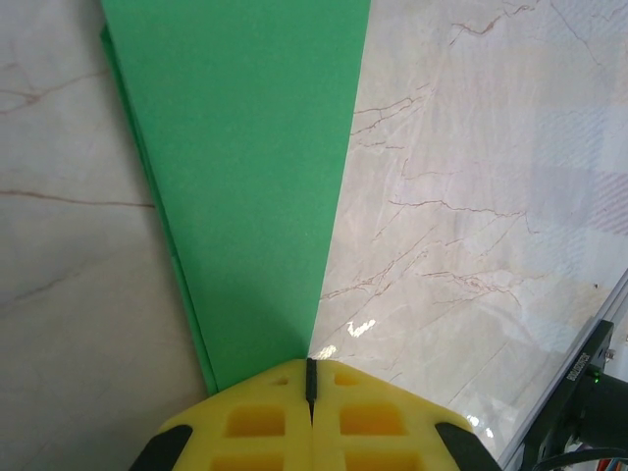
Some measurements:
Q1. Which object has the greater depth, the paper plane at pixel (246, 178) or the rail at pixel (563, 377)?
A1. That's the rail.

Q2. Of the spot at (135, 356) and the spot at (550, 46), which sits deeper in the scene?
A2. I think the spot at (550, 46).

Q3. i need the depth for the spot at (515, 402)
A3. I'd say 24 cm.

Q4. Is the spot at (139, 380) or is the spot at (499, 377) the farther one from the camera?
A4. The spot at (499, 377) is more distant.

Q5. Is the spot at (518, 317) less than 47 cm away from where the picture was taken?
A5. yes

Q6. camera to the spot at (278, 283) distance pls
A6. I'd say 8 cm.

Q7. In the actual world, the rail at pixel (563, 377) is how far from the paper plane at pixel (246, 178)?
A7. They're about 37 cm apart.

